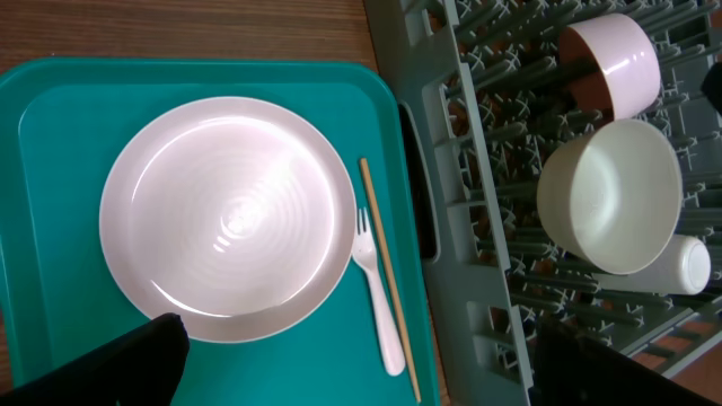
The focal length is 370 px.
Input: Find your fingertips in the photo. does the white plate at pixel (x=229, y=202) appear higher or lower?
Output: The white plate at pixel (x=229, y=202) is higher in the photo.
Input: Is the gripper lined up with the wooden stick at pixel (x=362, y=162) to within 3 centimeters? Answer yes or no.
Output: No
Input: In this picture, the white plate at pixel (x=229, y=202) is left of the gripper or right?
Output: I'd say left.
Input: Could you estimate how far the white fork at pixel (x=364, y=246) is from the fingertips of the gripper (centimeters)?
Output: About 23.6 centimeters.
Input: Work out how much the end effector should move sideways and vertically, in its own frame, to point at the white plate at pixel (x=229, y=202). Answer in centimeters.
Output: You'd move 10.5 centimeters left and 5.4 centimeters down.
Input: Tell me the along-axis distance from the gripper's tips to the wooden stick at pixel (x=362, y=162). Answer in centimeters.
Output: Approx. 24.8 centimeters.
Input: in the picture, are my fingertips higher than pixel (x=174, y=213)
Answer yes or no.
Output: No.
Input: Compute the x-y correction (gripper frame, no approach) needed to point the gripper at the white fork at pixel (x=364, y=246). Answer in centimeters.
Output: The gripper should go 0.3 centimeters right and 10.8 centimeters down.
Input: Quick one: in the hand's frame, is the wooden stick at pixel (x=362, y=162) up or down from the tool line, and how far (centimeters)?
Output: Go 4.2 centimeters down.
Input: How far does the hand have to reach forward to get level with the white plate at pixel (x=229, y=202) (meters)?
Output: Around 0.190 meters to go.
